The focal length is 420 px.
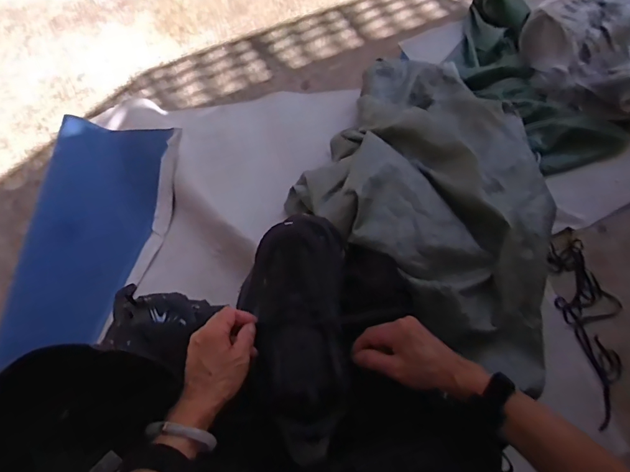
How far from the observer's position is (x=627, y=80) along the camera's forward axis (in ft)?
3.786

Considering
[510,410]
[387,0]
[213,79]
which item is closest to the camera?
[510,410]

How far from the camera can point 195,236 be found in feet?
3.314

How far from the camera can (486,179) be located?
0.800 m

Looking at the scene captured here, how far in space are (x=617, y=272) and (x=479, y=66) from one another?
704 mm

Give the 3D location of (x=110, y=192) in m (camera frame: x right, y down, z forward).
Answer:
(-0.503, -0.108, 1.010)

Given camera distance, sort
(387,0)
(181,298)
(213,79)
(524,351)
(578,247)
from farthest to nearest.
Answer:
(387,0), (213,79), (578,247), (524,351), (181,298)

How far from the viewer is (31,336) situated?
87.6 cm

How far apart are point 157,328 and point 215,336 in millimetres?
208

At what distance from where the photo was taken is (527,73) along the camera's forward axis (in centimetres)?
129.9

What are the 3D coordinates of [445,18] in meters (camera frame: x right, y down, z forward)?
(0.440, -0.735, 1.426)

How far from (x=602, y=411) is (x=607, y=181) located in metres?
0.667

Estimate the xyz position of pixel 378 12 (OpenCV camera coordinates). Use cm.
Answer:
(21.8, -77.7, 145.4)

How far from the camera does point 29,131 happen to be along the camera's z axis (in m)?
1.142

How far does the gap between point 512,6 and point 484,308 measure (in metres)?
1.096

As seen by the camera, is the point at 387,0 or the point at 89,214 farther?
the point at 387,0

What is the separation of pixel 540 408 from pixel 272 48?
1257 millimetres

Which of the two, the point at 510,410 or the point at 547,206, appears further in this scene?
the point at 547,206

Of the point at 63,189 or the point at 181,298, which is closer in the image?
the point at 181,298

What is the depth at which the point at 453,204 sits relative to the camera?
0.845 meters

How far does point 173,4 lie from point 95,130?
2.066ft

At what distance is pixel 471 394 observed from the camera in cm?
42.8

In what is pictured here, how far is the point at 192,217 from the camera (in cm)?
101.1
